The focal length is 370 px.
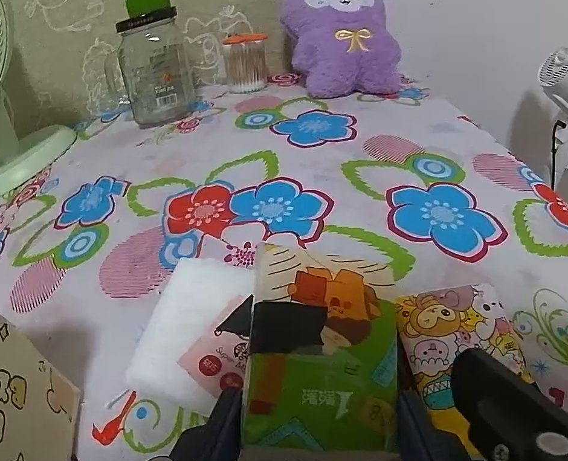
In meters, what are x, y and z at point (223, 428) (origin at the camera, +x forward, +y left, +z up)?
(0.086, 0.017, -0.050)

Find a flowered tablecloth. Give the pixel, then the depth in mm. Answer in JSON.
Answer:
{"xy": [313, 168], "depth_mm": 289}

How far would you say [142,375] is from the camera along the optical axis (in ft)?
0.452

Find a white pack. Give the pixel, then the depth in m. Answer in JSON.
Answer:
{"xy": [186, 337], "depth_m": 0.142}

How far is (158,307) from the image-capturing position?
0.524ft

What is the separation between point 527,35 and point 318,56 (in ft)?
1.472

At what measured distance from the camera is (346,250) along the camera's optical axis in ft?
0.693

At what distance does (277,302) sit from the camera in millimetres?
117

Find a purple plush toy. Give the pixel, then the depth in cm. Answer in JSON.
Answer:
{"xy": [343, 32], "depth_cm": 39.7}

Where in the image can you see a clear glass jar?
(153, 71)

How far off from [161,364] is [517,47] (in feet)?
2.428

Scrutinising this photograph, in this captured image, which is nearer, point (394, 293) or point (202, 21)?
point (394, 293)

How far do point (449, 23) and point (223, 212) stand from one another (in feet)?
1.728

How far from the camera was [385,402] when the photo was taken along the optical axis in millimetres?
99

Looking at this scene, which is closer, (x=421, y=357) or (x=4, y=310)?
(x=421, y=357)

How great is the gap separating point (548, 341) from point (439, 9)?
0.560 m

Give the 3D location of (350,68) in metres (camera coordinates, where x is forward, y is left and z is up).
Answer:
(0.405, -0.073, 0.193)

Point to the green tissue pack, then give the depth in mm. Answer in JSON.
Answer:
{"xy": [322, 355], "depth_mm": 106}

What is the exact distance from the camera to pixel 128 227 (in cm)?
25.8

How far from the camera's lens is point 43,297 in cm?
21.3

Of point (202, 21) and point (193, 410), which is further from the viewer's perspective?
point (202, 21)

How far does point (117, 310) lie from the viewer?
194mm
